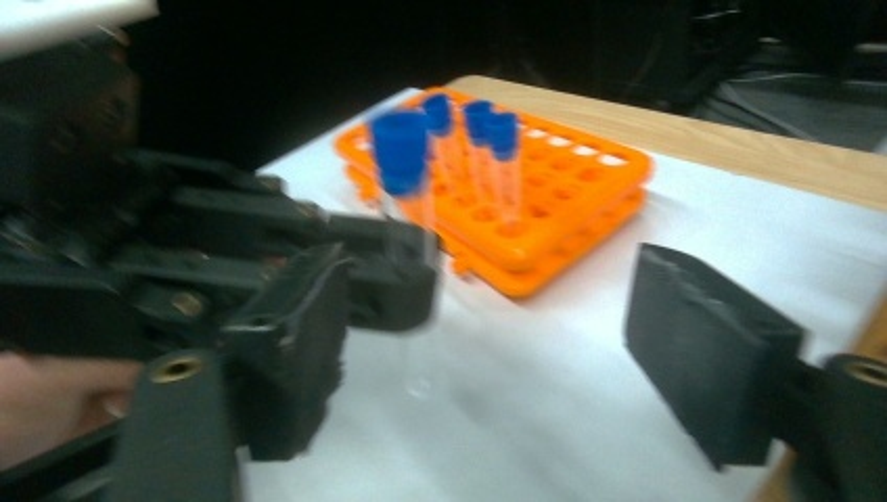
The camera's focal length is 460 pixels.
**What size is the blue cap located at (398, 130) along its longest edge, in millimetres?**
22 mm

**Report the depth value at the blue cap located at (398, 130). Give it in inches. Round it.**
5 in

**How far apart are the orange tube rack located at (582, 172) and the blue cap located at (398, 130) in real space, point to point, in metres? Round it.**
0.20 m

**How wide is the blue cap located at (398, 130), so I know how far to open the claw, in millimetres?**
13 mm

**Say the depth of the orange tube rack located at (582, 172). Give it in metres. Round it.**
0.29 m

